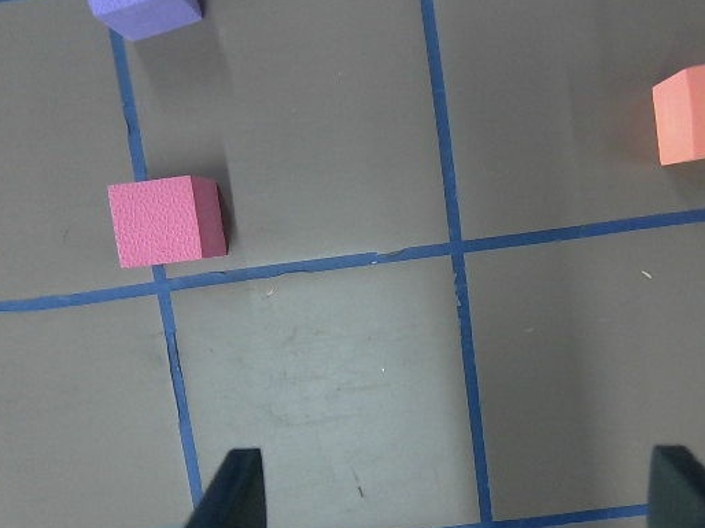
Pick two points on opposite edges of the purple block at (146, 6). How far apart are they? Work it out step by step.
True size ≈ 7.6 cm
Edges: (91, 6), (199, 6)
Size in pixels = 199 - 91 = 108 px
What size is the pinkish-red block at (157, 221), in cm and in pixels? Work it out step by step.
True size ≈ 7.6 cm
Edges: (114, 227), (220, 214)
Size in pixels = √((220 - 114)² + (227 - 214)²) = 107 px
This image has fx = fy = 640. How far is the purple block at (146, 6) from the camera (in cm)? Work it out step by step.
Distance from the camera = focal length × true size / size in pixels = 640 × 7.6 / 108 = 45.0 cm
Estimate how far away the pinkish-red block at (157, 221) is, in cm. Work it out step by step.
Distance from the camera = focal length × true size / size in pixels = 640 × 7.6 / 107 = 45.5 cm
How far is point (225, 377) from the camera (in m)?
0.532
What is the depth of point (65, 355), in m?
0.531
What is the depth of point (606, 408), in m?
0.530
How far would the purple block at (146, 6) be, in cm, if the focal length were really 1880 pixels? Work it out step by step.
Distance from the camera = focal length × true size / size in pixels = 1880 × 7.6 / 108 = 132.3 cm
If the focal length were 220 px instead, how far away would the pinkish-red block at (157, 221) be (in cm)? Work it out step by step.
Distance from the camera = focal length × true size / size in pixels = 220 × 7.6 / 107 = 15.6 cm
